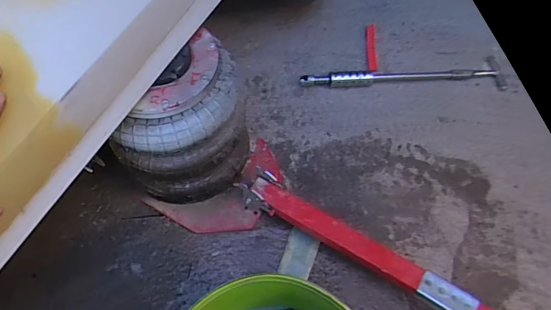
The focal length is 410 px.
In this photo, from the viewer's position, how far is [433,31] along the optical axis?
3.086 ft

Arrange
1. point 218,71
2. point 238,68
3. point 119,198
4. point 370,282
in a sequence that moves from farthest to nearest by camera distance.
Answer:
point 238,68, point 119,198, point 370,282, point 218,71

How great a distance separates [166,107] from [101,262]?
14.11 inches

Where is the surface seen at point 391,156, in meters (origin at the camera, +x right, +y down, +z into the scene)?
(0.226, 0.004, 0.809)

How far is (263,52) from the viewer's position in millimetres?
953

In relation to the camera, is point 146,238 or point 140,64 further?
point 146,238

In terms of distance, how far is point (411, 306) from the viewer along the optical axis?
70.9 cm

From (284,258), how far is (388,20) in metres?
0.60

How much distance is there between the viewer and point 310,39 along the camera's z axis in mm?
967

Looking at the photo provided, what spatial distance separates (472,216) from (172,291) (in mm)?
540

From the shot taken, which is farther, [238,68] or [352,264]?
[238,68]

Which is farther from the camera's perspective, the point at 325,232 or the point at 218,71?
the point at 325,232

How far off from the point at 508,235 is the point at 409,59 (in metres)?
0.42

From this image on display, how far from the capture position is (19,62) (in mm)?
339

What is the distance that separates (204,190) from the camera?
28.00 inches

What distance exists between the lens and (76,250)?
29.38 inches

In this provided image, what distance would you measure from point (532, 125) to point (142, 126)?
2.149ft

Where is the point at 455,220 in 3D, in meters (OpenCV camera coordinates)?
(0.320, 0.117, 0.736)

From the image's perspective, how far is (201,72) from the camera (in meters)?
0.57

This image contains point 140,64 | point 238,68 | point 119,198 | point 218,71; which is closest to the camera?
point 140,64

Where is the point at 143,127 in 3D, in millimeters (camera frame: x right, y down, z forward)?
(-178, -37, 559)

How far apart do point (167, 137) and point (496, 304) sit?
2.144ft

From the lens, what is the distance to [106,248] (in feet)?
2.45
